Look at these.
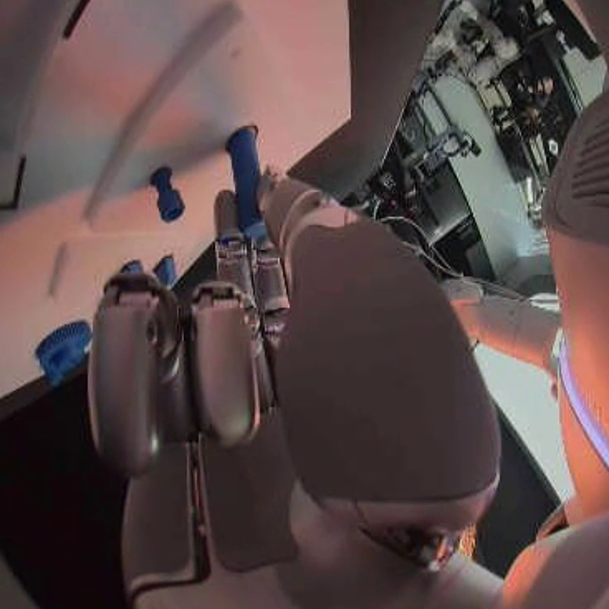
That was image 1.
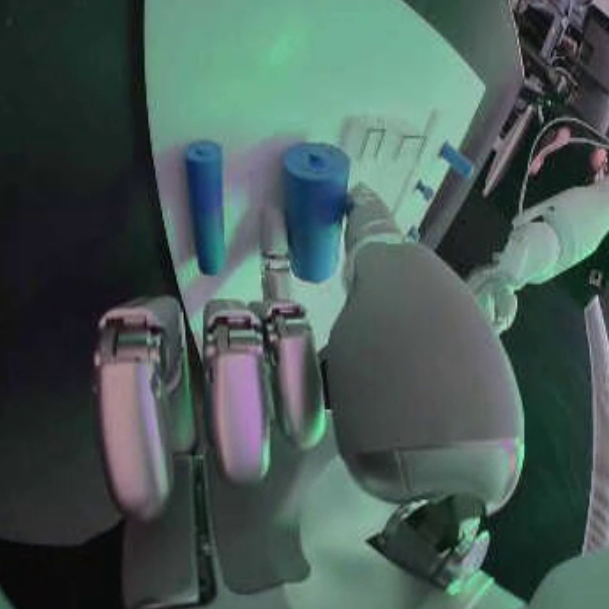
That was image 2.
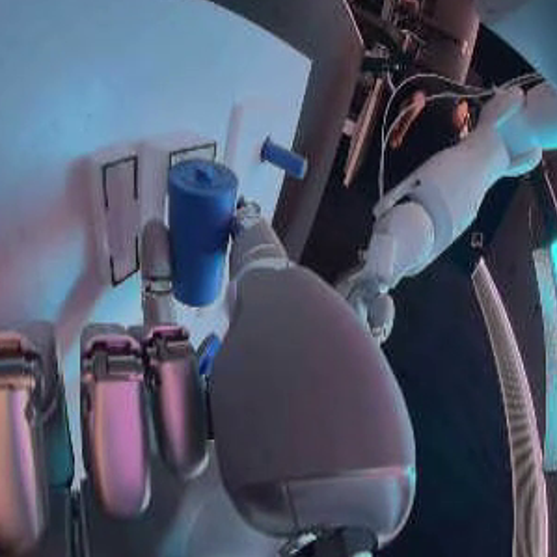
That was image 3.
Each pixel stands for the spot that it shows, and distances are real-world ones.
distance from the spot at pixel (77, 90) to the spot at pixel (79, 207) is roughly 1.7in
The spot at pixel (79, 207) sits 3.4in from the camera.
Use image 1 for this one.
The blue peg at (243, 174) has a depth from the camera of 4.5in.
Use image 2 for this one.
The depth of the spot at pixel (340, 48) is 3.4in.
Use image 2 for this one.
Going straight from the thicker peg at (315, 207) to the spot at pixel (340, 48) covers 2.6in.
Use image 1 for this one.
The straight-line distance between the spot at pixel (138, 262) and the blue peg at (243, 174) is 4.2in.
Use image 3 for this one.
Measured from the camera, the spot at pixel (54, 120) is 2.4in away.
